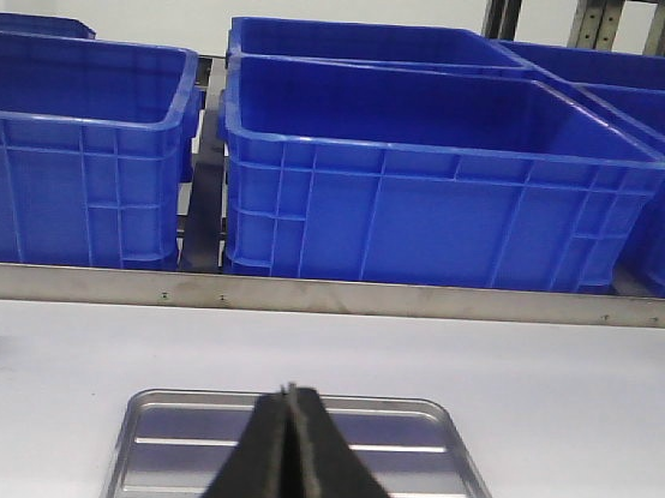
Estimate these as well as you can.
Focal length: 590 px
Reaching the grey metal tray at (197, 474) means the fingers travel 0.06 meters to the left, 0.18 meters down and 0.21 meters forward.
